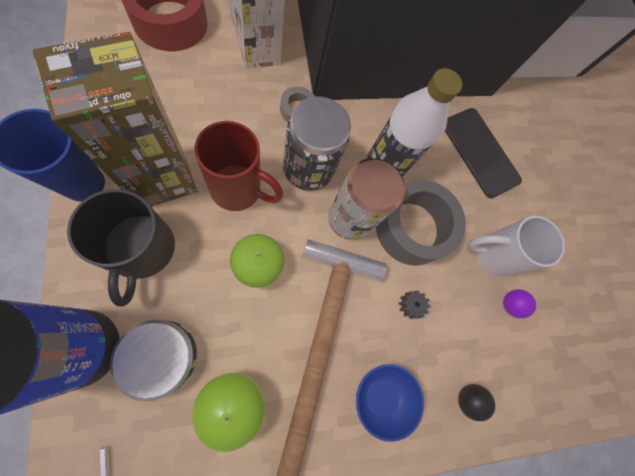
the point at 107,45 vs the ball at 476,403 farther: ball at 476,403
the point at 313,251 z-depth (centimeters): 44.1
the jar at 315,143 camera distance (centimeters): 37.8
